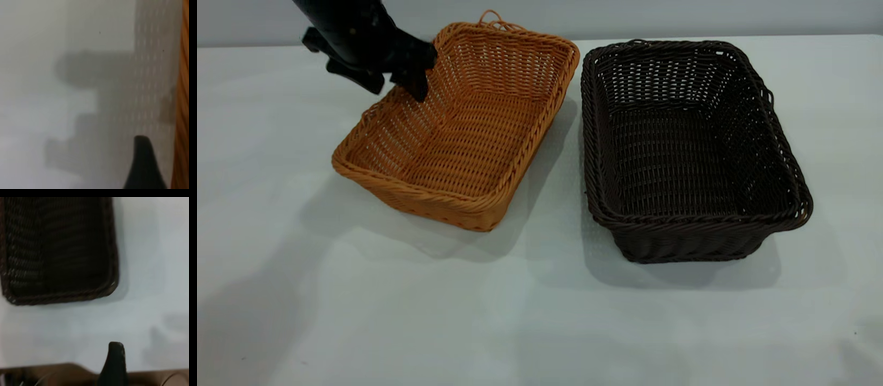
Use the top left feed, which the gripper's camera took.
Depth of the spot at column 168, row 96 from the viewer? about 22.4 cm
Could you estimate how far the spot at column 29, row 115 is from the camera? about 23.1 cm
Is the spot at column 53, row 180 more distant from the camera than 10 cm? yes
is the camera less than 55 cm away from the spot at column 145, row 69 yes
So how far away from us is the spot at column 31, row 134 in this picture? about 23.1 cm
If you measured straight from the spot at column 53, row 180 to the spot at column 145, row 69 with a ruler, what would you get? about 13.6 cm
